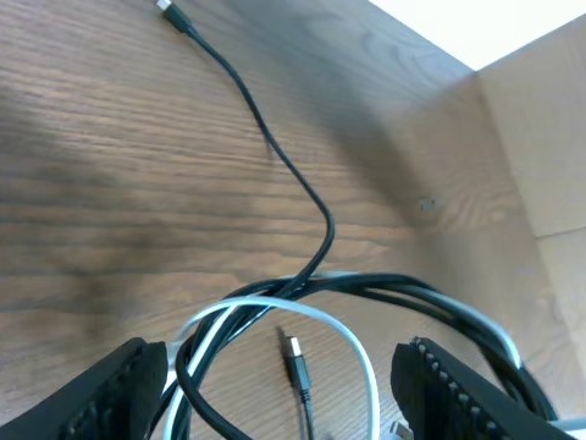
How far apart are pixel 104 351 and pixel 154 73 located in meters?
0.173

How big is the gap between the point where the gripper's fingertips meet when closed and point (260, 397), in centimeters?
16.8

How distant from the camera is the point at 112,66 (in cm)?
23.5

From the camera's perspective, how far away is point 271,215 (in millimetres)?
299

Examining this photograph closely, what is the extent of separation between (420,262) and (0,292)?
399 mm

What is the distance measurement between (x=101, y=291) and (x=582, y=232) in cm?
92.0

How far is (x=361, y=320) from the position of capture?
0.342m

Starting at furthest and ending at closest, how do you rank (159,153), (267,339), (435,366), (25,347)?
(267,339) > (159,153) > (25,347) > (435,366)

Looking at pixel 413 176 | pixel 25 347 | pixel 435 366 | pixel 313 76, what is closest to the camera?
pixel 435 366

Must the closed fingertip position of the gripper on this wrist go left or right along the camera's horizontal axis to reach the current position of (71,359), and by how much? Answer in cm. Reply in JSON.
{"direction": "left", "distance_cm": 9.7}

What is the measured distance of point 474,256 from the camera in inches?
23.12

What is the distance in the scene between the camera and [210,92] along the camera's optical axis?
0.947 ft

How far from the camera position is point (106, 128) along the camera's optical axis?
0.724 feet

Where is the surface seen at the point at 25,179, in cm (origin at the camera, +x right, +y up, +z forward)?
(-12.7, 1.9, 18.3)

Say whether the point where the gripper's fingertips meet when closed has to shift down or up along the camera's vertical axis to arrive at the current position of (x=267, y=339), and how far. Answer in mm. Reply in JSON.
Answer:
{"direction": "down", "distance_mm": 45}

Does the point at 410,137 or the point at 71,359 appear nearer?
the point at 71,359

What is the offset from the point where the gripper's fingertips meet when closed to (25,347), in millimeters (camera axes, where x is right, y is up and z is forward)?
(-111, -21, 69)

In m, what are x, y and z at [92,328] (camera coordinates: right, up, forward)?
(-0.096, -0.052, 0.186)

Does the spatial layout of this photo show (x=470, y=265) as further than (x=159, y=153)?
Yes

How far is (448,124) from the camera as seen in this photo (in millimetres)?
689

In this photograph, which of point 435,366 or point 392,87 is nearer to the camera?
point 435,366

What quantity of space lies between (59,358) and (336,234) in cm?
23.4

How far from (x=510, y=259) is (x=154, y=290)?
2.245 ft

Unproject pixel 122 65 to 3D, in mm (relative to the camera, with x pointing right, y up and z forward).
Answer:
(-105, 95, 241)

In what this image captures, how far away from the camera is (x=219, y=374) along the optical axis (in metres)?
0.227

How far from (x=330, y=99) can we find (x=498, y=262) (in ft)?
1.428

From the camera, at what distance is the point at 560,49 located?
0.824 m
